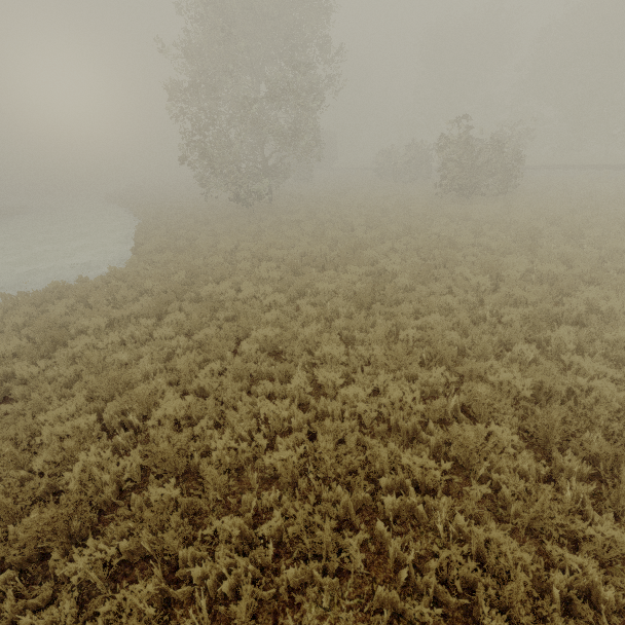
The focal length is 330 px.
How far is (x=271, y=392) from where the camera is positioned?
6.38 metres

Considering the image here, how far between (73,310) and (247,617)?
35.6 feet

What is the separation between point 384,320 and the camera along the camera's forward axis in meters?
8.06

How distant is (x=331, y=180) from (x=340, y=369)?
3348cm

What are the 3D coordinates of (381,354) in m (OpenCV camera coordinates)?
(1.41, 0.84, 6.70)

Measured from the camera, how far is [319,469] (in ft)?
15.1

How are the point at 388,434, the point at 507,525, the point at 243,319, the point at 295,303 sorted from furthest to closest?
the point at 295,303
the point at 243,319
the point at 388,434
the point at 507,525

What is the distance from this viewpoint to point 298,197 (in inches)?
1082

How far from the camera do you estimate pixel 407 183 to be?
29.2 metres

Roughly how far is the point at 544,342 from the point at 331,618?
6317 millimetres

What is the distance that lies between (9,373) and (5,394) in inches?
23.8

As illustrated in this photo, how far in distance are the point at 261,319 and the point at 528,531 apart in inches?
275

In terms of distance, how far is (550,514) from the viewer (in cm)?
380

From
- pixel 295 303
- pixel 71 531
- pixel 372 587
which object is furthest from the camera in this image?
pixel 295 303

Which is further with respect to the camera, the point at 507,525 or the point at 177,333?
the point at 177,333

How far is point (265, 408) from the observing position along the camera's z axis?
5481 millimetres

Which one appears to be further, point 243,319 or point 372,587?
point 243,319

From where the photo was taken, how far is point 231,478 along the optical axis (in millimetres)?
4982

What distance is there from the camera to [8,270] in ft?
57.5

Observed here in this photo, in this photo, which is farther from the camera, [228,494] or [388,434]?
[388,434]

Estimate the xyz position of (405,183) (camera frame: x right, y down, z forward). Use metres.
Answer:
(8.37, -11.63, 29.66)

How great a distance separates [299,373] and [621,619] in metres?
4.93
